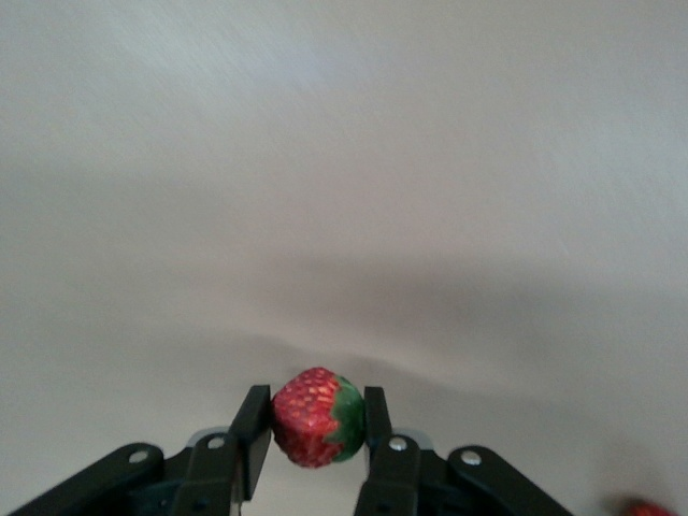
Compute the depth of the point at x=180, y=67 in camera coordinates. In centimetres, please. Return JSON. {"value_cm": 16.9}
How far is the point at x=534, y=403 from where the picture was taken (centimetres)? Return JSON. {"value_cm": 19.6}
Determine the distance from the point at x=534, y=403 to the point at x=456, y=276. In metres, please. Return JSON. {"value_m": 0.074}
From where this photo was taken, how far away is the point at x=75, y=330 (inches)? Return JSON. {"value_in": 7.6}
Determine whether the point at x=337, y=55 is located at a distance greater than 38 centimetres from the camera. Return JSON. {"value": false}
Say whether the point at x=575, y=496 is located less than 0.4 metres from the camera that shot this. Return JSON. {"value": true}
